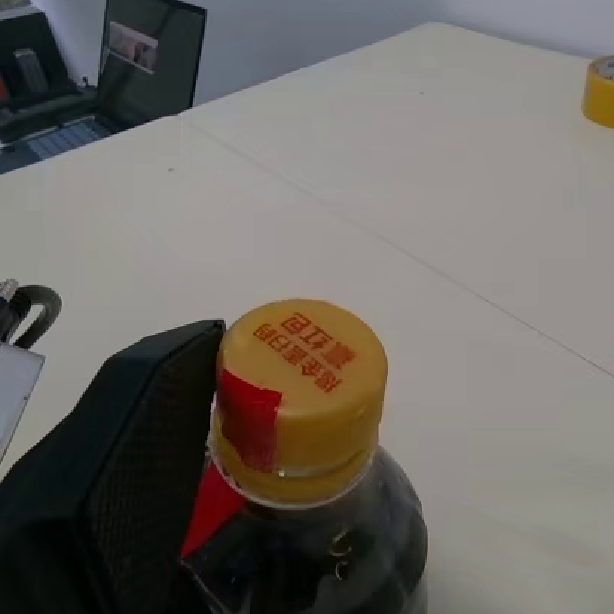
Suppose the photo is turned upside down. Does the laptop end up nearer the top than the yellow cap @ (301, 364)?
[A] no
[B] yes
[A]
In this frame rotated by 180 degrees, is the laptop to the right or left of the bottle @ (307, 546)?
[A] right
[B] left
[A]
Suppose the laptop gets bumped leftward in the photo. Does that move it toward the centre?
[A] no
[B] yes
[A]
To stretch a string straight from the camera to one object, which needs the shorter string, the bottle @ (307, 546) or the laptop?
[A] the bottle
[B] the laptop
[A]
